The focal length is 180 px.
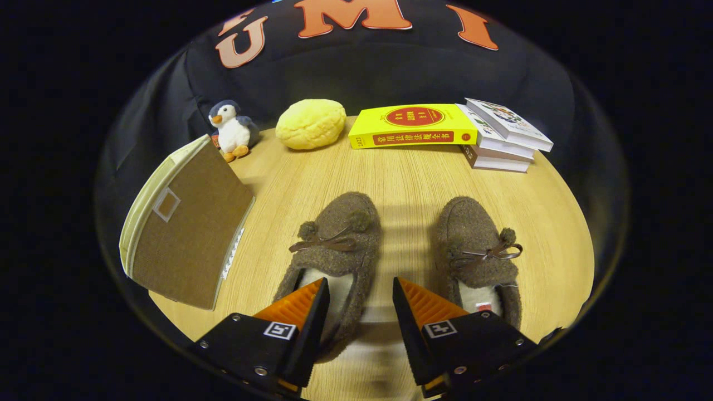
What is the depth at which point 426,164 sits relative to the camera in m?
0.33

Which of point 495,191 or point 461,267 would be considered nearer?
point 461,267

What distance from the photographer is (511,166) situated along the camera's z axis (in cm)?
28.6

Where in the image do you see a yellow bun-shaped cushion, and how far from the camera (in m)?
[311,123], 0.332 m

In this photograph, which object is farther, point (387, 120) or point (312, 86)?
point (312, 86)

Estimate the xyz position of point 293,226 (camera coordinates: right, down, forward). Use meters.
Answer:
(-0.109, 0.034, 0.275)

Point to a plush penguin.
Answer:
(231, 129)

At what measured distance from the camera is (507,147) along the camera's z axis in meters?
0.27

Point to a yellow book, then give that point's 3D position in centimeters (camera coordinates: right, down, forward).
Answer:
(413,126), at (10.3, -18.8, 32.5)

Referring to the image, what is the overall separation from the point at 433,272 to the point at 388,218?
0.352 ft

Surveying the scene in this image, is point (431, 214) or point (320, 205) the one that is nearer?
point (431, 214)

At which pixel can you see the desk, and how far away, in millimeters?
[401,178], 309 millimeters

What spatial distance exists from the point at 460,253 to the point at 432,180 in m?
0.19

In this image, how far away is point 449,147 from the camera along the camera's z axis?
1.166 ft

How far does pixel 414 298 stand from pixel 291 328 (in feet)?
0.27

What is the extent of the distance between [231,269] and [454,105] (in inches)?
25.48

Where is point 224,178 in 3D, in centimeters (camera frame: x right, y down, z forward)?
(-22.4, -5.5, 23.4)

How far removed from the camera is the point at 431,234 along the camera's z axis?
236mm

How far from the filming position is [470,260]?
0.446ft

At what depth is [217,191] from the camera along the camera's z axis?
0.22 meters

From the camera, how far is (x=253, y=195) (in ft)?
1.10
